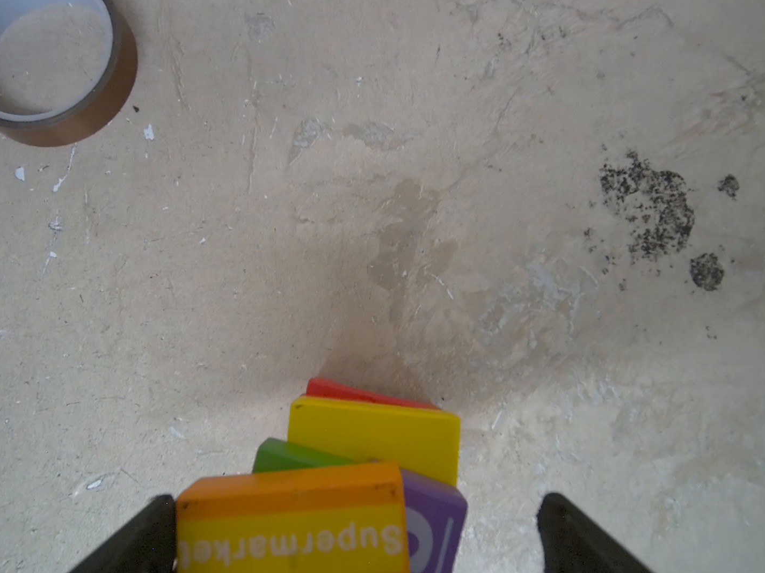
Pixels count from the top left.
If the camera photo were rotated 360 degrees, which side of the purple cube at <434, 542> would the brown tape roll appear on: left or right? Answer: left
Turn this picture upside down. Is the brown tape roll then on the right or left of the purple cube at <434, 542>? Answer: right
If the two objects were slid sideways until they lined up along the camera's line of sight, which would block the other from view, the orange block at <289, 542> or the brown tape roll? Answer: the orange block
